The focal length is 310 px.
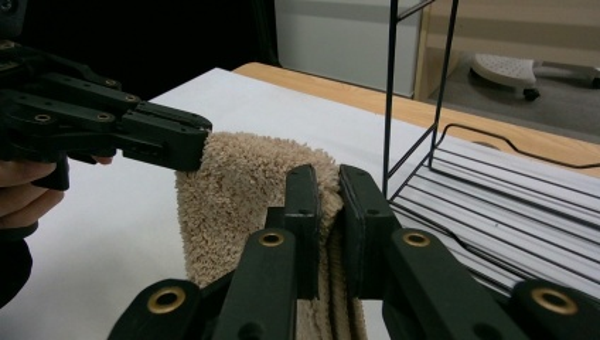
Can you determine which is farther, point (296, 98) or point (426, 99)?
point (426, 99)

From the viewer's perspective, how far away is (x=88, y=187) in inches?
16.34

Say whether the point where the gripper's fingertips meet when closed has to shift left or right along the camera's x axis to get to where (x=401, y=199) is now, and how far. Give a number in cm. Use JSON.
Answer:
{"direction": "right", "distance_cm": 9.9}

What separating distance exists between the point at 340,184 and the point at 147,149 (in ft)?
0.342

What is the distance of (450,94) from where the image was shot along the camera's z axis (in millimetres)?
1671

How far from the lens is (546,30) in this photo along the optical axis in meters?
1.094

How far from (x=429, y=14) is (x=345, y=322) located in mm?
1525

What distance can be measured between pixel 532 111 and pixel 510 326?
1.794 meters

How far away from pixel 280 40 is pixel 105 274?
1854 mm

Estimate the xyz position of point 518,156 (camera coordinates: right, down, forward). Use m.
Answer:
(0.271, -0.016, 0.378)

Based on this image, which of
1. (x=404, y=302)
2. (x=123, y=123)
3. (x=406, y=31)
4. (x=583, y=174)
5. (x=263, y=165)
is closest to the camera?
(x=404, y=302)

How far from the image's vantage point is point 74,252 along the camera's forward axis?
0.328 meters

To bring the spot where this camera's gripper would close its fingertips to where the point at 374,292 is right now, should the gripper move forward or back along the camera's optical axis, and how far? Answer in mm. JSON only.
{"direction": "back", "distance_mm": 36}

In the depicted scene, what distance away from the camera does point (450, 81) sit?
5.830 feet

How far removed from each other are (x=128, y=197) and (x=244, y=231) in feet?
1.036

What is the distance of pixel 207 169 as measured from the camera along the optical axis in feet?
0.491

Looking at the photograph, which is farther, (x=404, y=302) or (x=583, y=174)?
(x=583, y=174)

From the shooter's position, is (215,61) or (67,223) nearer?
(67,223)

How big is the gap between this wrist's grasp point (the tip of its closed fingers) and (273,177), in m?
0.019

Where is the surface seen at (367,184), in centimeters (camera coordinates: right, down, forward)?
(2.0, 0.4, 9.0)

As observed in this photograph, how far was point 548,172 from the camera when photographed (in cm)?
32.9

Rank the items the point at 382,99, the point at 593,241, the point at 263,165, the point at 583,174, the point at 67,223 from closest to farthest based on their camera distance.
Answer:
the point at 263,165, the point at 593,241, the point at 583,174, the point at 67,223, the point at 382,99

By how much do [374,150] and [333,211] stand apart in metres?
0.321

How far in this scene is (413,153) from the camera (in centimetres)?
38.1

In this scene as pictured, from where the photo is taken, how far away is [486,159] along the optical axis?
14.02 inches

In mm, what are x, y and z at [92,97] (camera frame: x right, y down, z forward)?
(-110, -39, 163)

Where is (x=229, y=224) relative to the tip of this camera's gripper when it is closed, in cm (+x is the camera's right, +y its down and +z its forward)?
(-4.1, 1.9, 2.9)
